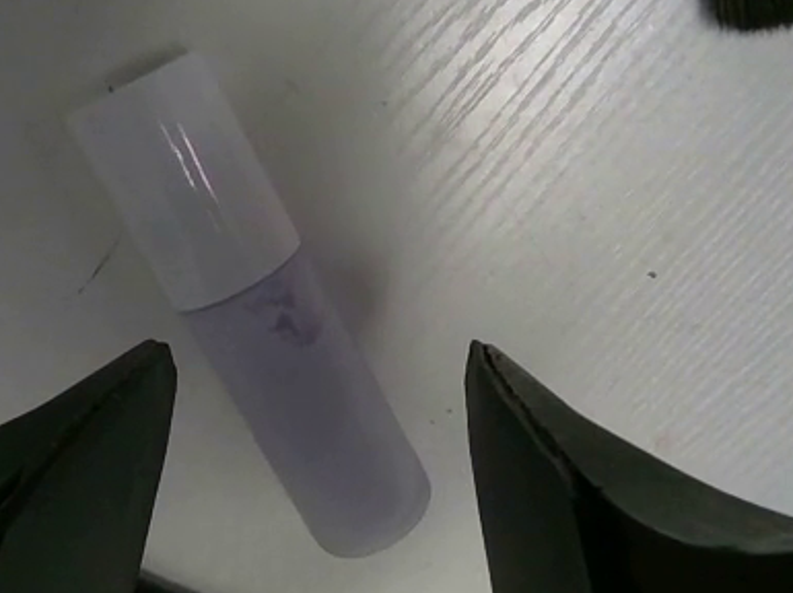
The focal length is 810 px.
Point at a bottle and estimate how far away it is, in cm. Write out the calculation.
Pixel: (169, 151)
Edges: (131, 83), (382, 547)
Size in the image = √((382 - 131)² + (547 - 83)²) = 528 px
Real size ≈ 12.0 cm
Distance from the camera = focal length × real size / size in the image = 810 × 12.0 / 528 = 18.4 cm
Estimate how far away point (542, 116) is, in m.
0.181
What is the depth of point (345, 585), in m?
0.225
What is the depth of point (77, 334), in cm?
19.5
